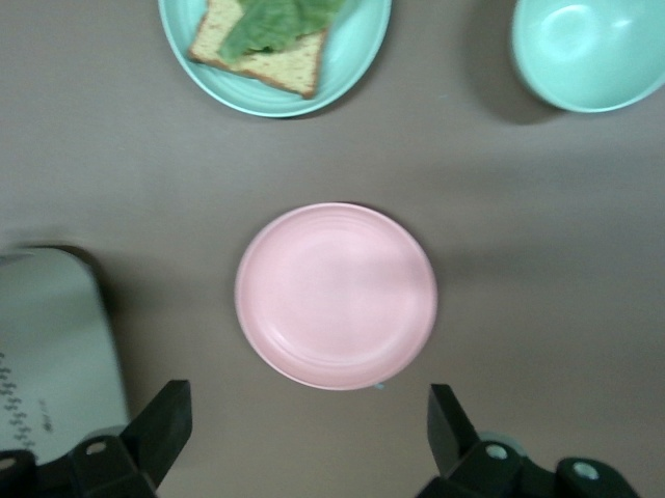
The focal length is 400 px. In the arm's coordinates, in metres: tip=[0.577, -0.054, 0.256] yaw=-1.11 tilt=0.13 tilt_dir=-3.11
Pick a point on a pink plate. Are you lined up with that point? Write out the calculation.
Pink plate: pixel (336, 284)
Where the gripper would land: (338, 263)
Error right in the picture ≈ -0.004 m
Error up in the picture ≈ -0.024 m
Picture right, in the arm's axes = (cos(yaw), sin(yaw)) = (cos(-1.11), sin(-1.11)) = (0.445, -0.896)
Picture up, in the arm's axes = (-sin(yaw), cos(yaw)) = (0.896, 0.445)
Move = error right × picture right + error up × picture up = -0.004 × (0.445, -0.896) + (-0.024) × (0.896, 0.445) = (-0.023, -0.007) m
Goal = tip + move = (0.577, -0.054) + (-0.023, -0.007) = (0.554, -0.061) m
Distance to move = √((-0.023)² + (-0.007)²) = 0.024 m
Lined up (within 0.02 m)? 0.024 ≥ 0.02, so no
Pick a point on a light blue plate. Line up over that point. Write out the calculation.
Light blue plate: pixel (356, 35)
Where the gripper would land: (338, 263)
Error right in the picture ≈ 0.020 m
Error up in the picture ≈ 0.212 m
Picture right, in the arm's axes = (cos(yaw), sin(yaw)) = (cos(-1.11), sin(-1.11)) = (0.445, -0.896)
Picture up, in the arm's axes = (-sin(yaw), cos(yaw)) = (0.896, 0.445)
Move = error right × picture right + error up × picture up = 0.020 × (0.445, -0.896) + 0.212 × (0.896, 0.445) = (0.199, 0.076) m
Goal = tip + move = (0.577, -0.054) + (0.199, 0.076) = (0.776, 0.022) m
Distance to move = √(0.199² + 0.076²) = 0.213 m
Lined up before the move (within 0.02 m)? 0.213 ≥ 0.02, so no
